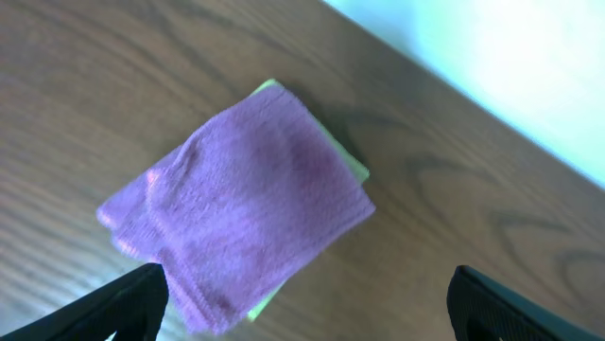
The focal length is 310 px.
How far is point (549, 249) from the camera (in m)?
0.326
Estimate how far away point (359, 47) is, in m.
0.307
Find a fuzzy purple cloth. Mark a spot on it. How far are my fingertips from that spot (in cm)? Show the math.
Where the fingertips would meet: pixel (301, 279), depth ≈ 9.5 cm
Fuzzy purple cloth: pixel (230, 214), depth ≈ 18.8 cm
Ahead = object depth − fingertip depth = 18.8 − 9.5 = 9.3 cm
Right of the fingertips ≈ -4.5 cm
Down from the fingertips ≈ -0.7 cm
Distance = √(ahead² + right² + down²) = √(9.3² + (-4.5)² + (-0.7)²) = 10.4 cm
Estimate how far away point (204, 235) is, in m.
0.183
